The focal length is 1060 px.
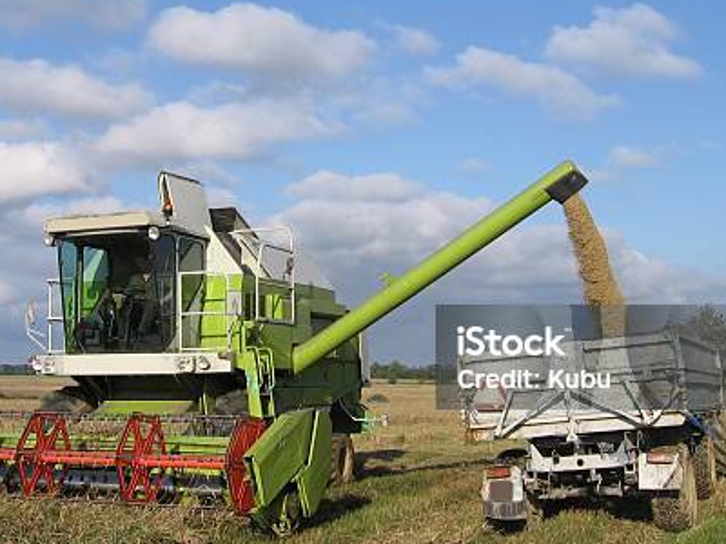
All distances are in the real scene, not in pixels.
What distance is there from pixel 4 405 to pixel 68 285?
21.3 meters

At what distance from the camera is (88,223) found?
1203 cm

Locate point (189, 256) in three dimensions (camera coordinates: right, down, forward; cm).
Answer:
(-205, -18, 1241)

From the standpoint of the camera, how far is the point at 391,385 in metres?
73.6

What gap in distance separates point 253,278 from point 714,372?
6.44 metres

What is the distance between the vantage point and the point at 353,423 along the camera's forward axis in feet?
51.8

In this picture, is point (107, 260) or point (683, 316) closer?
point (107, 260)

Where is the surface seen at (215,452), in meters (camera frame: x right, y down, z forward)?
(-1.38, 1.69, 9.93)

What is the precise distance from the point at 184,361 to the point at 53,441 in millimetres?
1865

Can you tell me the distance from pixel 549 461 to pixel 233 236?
5.04 meters

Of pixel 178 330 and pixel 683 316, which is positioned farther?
pixel 683 316

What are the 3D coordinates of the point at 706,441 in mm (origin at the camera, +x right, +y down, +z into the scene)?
(3804, 1874, 11908)

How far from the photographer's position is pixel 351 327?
41.5 ft

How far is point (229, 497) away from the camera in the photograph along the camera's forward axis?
8.82 metres

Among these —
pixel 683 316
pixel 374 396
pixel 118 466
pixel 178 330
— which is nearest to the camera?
pixel 118 466

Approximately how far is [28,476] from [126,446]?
3.03 feet

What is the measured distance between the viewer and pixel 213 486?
9232 mm

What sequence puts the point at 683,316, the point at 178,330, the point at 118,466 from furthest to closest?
the point at 683,316
the point at 178,330
the point at 118,466

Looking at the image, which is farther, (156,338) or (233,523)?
(156,338)

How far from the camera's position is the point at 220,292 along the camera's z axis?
1258cm

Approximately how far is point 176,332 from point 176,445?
7.50 ft

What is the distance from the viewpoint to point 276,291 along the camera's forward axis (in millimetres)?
13318

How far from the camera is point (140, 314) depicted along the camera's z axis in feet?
40.1
